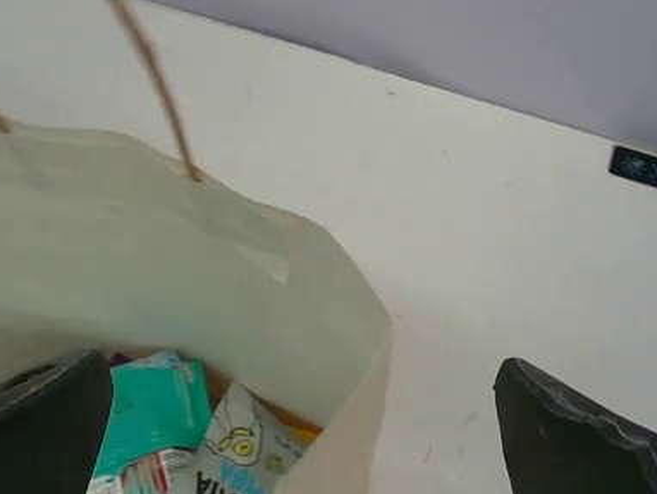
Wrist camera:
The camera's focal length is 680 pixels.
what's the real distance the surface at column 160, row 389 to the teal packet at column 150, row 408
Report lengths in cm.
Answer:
A string stretched from the surface at column 160, row 389 to the teal packet at column 150, row 408 would measure 1.4 cm.
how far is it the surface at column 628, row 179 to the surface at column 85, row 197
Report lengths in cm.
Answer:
The 3D distance between the surface at column 628, row 179 and the surface at column 85, row 197 comes to 49.0 cm.
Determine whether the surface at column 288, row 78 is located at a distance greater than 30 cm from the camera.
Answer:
Yes.
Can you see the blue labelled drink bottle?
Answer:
No.
